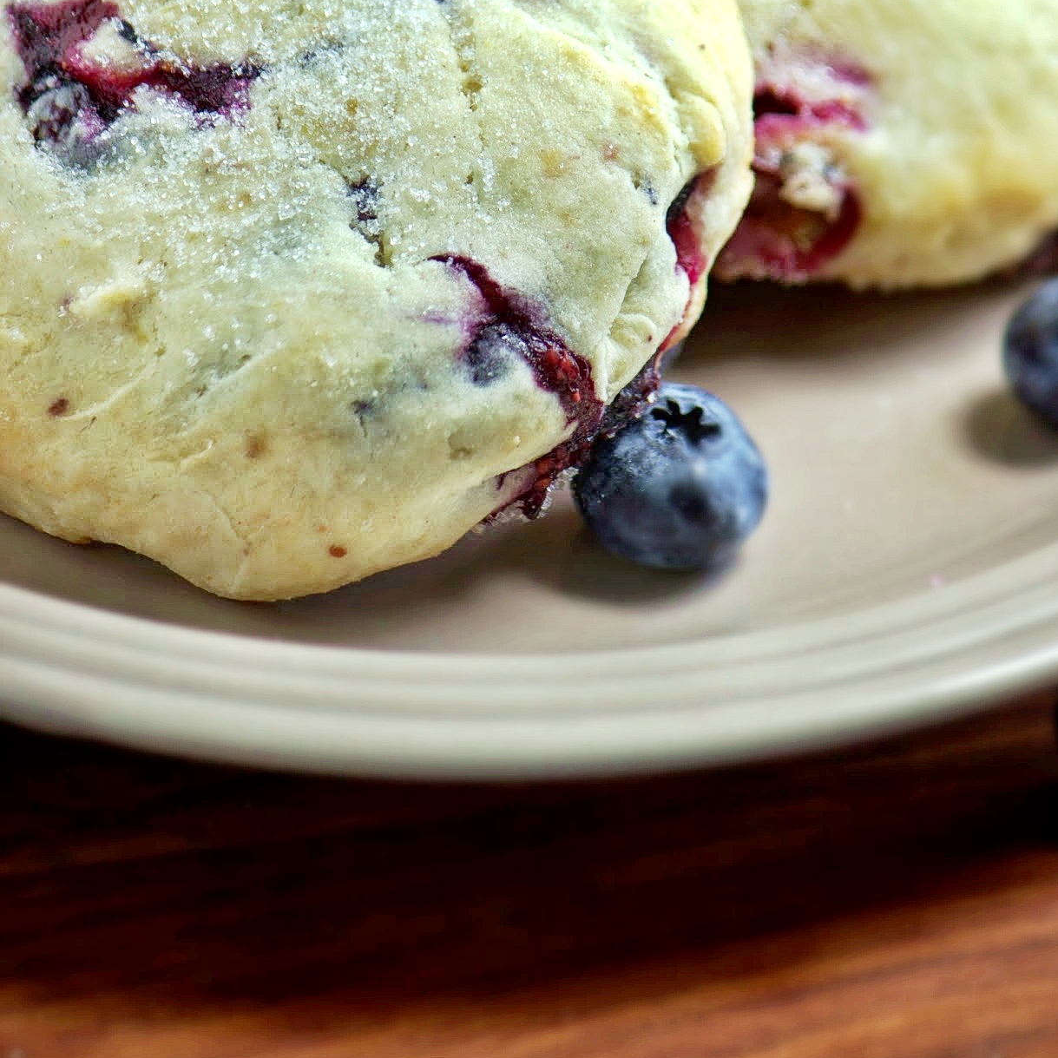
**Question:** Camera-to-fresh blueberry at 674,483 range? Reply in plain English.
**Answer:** It's about 0.206 meters away.

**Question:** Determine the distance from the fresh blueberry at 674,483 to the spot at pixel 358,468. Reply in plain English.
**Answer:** Close to 0.026 meters.

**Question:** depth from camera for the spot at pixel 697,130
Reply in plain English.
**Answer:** It's 0.207 meters away.

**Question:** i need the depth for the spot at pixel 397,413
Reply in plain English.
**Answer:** Around 0.195 meters.

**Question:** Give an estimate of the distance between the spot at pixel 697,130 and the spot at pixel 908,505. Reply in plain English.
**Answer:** About 0.038 meters.

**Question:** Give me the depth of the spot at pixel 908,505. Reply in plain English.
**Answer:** I'd estimate 0.220 meters.

